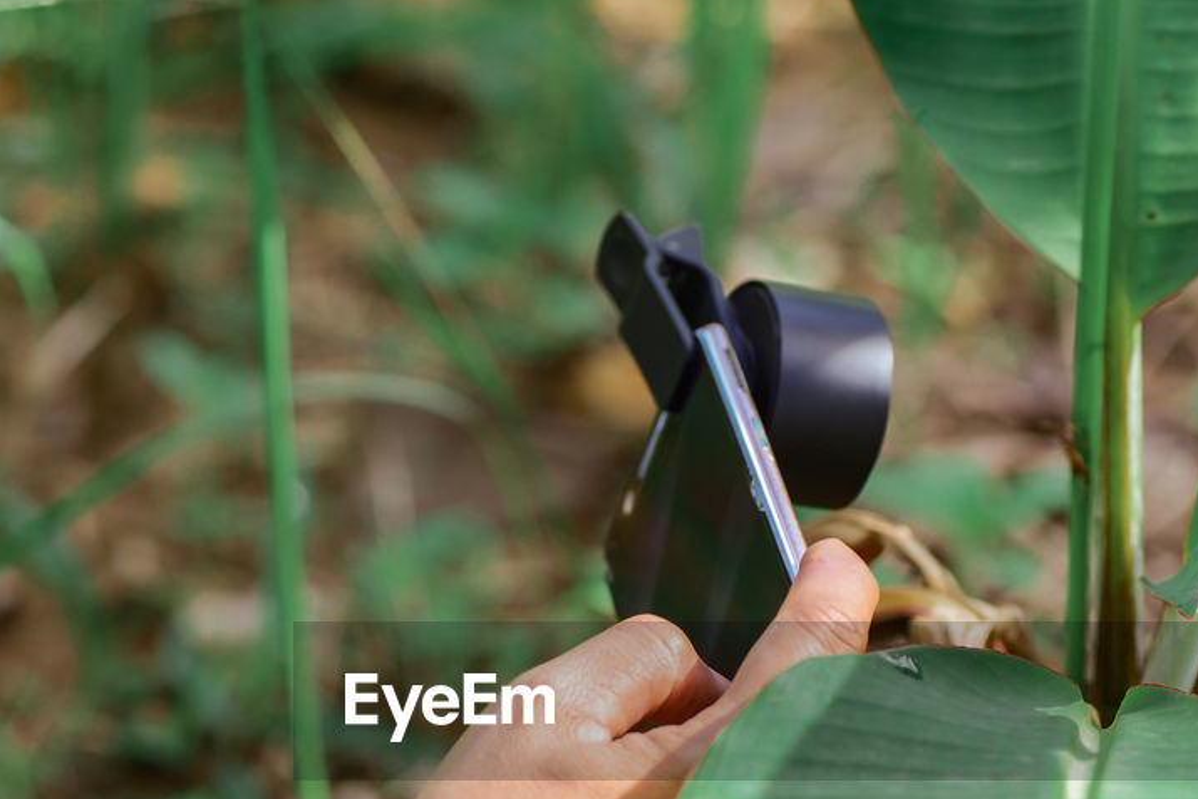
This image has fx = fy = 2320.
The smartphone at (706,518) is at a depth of 0.504 m.
